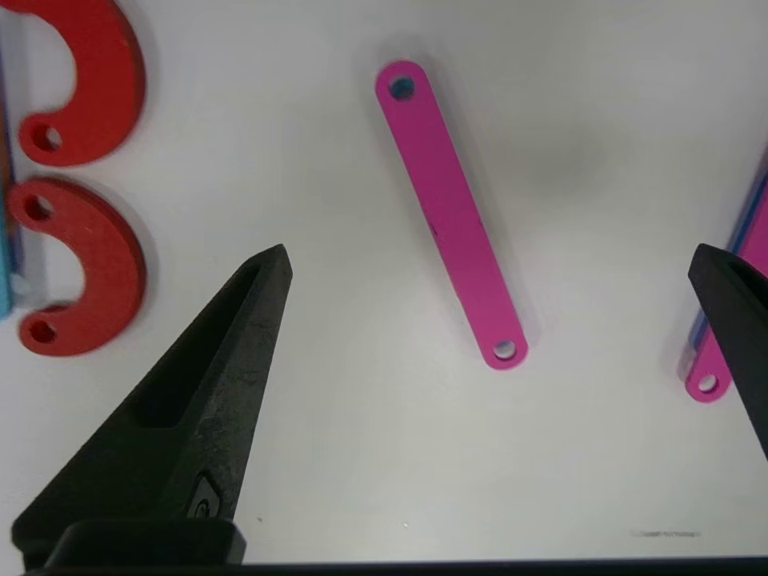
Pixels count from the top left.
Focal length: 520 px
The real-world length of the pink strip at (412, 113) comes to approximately 130 mm.
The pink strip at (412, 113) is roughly 20 mm across.
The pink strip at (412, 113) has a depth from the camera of 190 mm.
